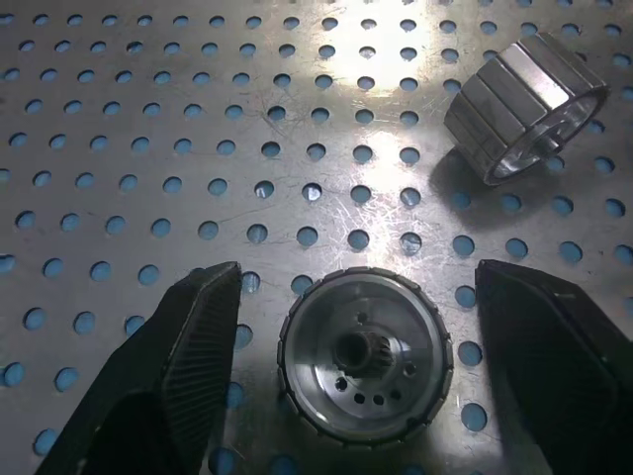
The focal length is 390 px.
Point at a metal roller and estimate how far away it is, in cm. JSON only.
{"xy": [515, 114], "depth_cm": 10.2}
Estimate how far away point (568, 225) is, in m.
0.118
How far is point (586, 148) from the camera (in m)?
0.128
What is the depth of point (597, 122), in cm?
13.2
